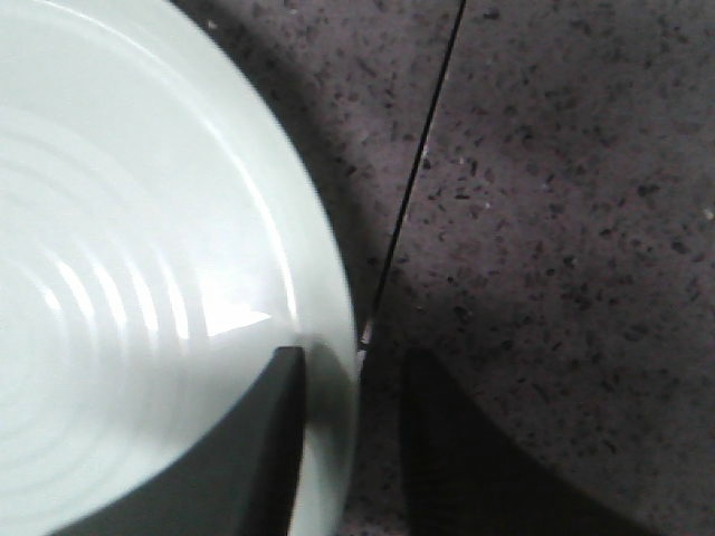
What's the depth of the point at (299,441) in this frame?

Roughly 10.3cm.

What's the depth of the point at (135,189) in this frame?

Roughly 13.4cm.

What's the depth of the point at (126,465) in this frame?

Roughly 13.8cm.

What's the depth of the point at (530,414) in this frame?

Roughly 13.5cm.

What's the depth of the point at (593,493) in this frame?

Roughly 13.5cm.

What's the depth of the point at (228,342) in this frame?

Roughly 13.2cm.

